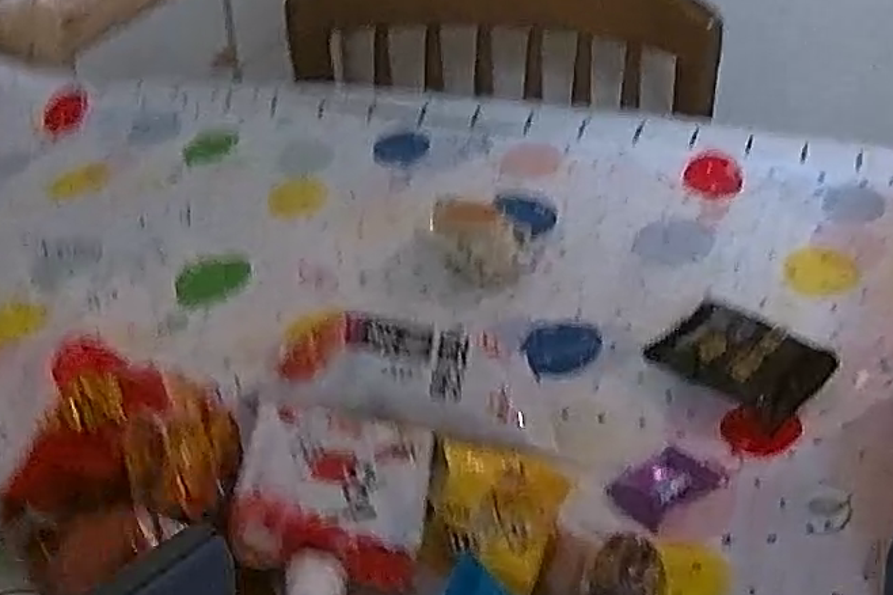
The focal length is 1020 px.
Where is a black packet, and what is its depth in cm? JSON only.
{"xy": [741, 355], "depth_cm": 45.2}
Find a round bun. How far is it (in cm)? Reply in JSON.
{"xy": [477, 243], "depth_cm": 53.3}
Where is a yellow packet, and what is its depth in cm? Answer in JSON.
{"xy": [498, 508], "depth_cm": 36.5}
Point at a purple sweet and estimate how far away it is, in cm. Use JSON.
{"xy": [665, 481], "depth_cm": 41.5}
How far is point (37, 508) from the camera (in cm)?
33.8
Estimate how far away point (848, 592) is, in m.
0.362
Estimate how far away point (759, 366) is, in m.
0.447
